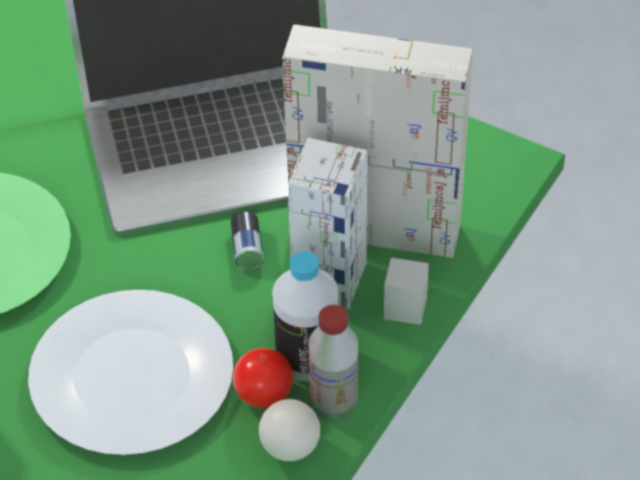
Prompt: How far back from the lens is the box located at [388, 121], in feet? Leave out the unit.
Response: 6.1

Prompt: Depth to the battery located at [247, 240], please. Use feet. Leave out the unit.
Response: 6.6

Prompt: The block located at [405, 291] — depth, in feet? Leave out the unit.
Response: 6.3

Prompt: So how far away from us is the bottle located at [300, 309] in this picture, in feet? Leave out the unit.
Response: 6.0

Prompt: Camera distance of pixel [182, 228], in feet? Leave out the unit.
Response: 6.7

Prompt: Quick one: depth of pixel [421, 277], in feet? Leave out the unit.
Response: 6.3

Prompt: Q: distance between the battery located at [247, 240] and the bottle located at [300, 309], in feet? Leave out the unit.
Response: 0.7

